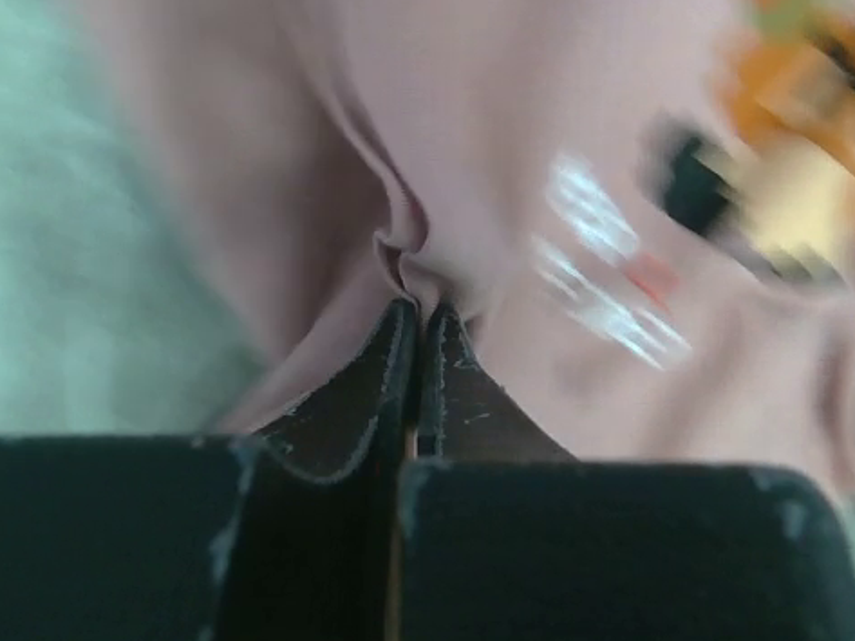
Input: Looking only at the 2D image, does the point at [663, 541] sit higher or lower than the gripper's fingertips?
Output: Lower
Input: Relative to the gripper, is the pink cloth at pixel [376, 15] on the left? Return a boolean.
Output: True
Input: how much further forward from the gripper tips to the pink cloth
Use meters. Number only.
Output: 0.064
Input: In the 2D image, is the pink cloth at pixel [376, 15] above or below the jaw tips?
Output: Above
